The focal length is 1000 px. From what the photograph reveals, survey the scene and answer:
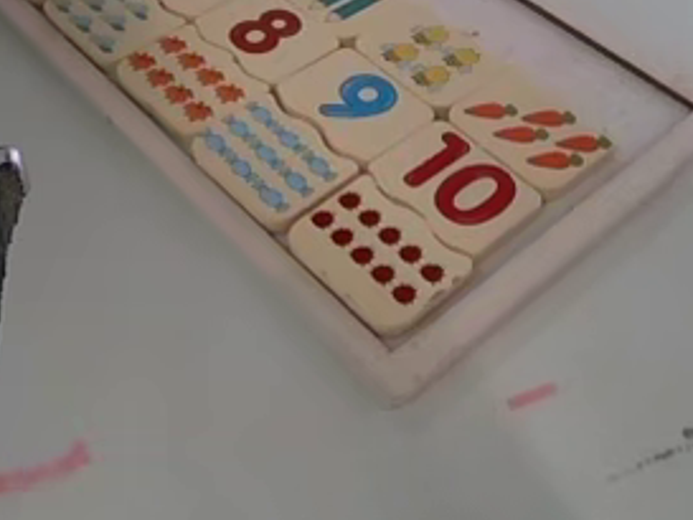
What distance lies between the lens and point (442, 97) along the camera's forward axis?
258 mm

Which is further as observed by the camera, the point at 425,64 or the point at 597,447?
the point at 425,64

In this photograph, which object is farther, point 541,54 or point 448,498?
point 541,54

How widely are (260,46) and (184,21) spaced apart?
0.080 ft

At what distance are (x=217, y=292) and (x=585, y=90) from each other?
114mm

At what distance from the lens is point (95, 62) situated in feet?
0.86

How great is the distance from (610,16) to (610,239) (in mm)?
82

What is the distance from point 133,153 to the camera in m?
0.25

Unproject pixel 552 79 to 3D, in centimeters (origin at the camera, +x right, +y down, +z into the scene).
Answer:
(5.5, -4.9, 26.8)

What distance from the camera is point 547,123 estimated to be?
0.25 meters

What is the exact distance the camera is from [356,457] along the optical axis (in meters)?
0.20

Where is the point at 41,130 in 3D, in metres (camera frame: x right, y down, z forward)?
(-0.080, -0.033, 0.251)

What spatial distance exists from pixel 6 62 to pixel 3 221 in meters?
0.19

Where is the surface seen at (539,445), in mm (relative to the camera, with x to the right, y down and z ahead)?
(37, 36, 205)

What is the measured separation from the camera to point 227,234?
0.760 feet

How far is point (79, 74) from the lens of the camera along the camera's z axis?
0.859ft

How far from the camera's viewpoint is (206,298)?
0.22 metres

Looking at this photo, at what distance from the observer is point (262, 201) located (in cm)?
23.5

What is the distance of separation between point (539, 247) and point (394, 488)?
0.220ft
